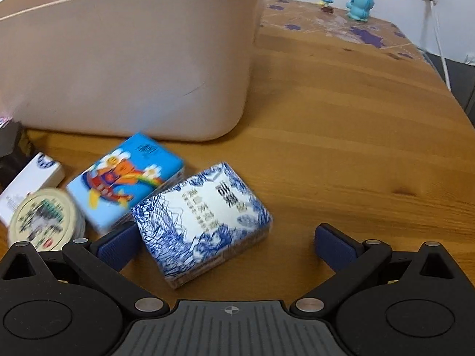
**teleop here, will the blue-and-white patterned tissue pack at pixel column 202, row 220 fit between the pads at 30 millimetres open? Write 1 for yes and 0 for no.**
0

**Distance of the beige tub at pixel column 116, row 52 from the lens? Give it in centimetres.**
13.1 centimetres

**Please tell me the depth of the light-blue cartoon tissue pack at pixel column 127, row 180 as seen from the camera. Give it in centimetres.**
15.1 centimetres

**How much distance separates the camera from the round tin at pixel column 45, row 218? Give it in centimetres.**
13.1 centimetres

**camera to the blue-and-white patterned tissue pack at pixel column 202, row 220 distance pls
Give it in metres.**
0.136 metres

